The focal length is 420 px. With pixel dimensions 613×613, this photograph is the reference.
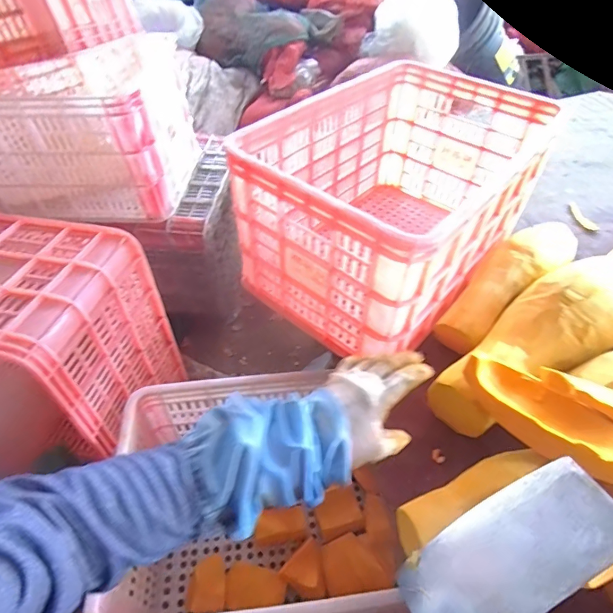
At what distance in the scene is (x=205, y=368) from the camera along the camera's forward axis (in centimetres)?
108.7

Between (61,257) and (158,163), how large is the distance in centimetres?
33.4

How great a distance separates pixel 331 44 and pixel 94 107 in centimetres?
137.8

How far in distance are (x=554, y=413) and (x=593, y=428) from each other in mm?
42

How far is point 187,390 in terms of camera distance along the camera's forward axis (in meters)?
0.754

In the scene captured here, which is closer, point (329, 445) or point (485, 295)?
point (329, 445)

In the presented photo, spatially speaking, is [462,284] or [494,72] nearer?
[462,284]

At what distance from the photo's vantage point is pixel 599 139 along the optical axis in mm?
1208

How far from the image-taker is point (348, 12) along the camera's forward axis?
1.777 m

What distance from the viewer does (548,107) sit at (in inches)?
28.65

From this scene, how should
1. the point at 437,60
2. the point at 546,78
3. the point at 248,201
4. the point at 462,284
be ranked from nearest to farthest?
the point at 248,201
the point at 462,284
the point at 437,60
the point at 546,78

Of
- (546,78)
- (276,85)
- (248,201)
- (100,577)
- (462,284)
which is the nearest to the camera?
(100,577)

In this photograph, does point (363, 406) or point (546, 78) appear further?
point (546, 78)

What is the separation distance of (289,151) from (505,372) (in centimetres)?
49.7

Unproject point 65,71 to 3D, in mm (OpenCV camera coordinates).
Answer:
(-595, -581, 1035)

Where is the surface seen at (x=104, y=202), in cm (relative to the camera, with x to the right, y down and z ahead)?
(-47.2, -24.3, 98.1)

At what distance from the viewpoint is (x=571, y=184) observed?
106.6 cm

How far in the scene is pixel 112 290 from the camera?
2.254ft

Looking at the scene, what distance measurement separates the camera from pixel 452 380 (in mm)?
573

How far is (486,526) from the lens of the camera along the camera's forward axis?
1.205ft

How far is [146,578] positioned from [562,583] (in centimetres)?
65.4

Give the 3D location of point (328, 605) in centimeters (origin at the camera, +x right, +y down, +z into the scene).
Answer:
(2.8, 38.4, 53.9)

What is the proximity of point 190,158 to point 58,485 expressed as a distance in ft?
3.193
